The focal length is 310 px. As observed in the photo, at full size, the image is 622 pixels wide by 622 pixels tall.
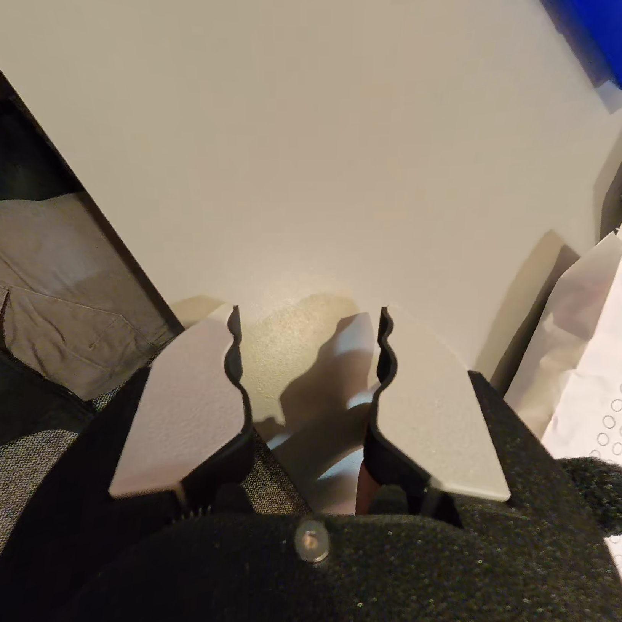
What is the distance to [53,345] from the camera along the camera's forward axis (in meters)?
0.282

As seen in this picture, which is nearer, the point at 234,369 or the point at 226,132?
the point at 234,369

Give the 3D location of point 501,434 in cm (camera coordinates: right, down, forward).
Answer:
(4.4, 3.0, 7.0)

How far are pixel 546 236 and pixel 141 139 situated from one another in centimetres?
23.1

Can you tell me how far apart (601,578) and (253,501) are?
5.14 inches

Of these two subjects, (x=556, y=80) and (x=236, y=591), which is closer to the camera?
(x=236, y=591)

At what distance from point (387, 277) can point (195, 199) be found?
103mm

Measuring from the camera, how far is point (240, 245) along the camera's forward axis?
0.151 m

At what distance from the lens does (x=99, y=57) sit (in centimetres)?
14.6

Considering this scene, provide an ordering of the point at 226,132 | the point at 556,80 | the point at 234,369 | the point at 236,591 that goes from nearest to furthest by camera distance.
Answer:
the point at 236,591, the point at 234,369, the point at 226,132, the point at 556,80

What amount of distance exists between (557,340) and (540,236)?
0.072 m

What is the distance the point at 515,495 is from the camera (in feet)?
0.190

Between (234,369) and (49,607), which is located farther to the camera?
(234,369)

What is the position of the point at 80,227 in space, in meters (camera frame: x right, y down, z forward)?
(-0.218, -0.076, 0.295)

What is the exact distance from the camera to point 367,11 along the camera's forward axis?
18.1 centimetres

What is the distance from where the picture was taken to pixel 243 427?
7.1cm

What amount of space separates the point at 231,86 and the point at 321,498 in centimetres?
20.8

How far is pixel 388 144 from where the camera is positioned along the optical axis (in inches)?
6.92

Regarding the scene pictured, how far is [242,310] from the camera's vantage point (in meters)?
0.147

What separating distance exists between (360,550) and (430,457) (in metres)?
0.027

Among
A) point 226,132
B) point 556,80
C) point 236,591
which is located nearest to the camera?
point 236,591

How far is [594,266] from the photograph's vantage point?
168 mm

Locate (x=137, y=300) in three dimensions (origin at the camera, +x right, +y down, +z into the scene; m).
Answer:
(-0.174, -0.008, 0.307)
